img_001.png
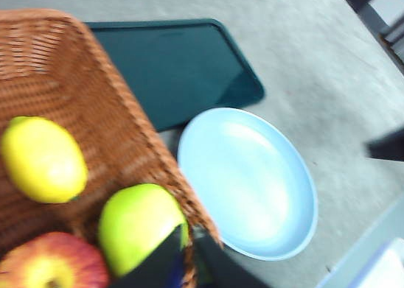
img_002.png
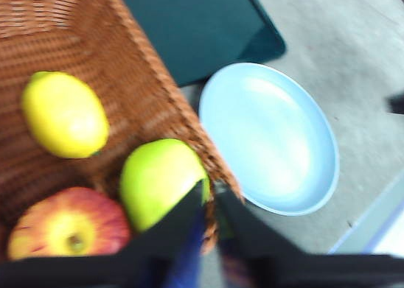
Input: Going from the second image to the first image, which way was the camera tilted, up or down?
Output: Up.
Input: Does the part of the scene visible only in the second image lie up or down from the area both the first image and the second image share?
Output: Down.
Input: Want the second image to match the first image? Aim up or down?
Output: Up.
